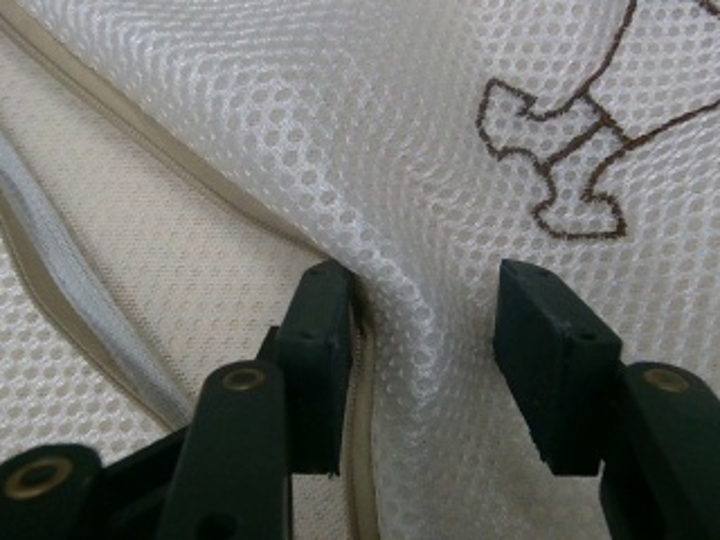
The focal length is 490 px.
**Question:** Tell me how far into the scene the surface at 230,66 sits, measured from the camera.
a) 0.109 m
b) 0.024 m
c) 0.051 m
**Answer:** a) 0.109 m

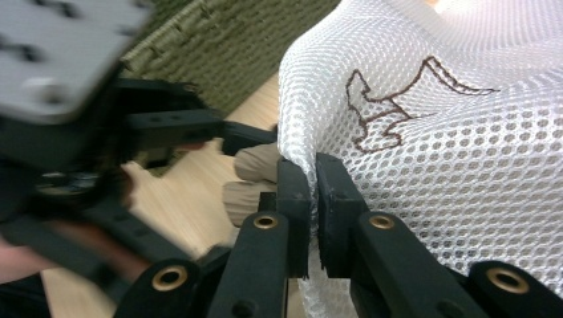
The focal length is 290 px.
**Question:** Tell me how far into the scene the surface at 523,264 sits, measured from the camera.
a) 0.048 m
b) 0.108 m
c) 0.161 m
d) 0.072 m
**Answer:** b) 0.108 m

